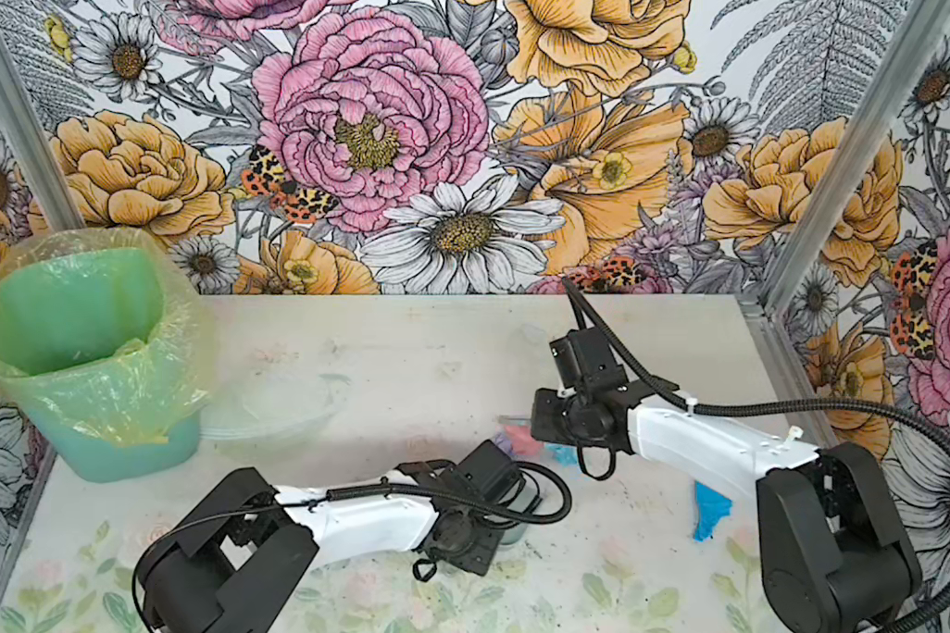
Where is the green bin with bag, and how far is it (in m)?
(104, 337), 1.000 m
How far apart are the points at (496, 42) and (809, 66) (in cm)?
43.2
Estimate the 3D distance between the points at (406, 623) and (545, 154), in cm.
69.2
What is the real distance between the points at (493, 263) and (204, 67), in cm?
54.8
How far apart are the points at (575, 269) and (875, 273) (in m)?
0.44
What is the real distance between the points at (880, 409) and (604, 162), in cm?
64.4
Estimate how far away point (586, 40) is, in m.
0.92
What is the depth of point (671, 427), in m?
0.65
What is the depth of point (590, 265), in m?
1.23
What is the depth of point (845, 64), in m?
0.96
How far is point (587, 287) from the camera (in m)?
1.27
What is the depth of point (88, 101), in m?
0.97
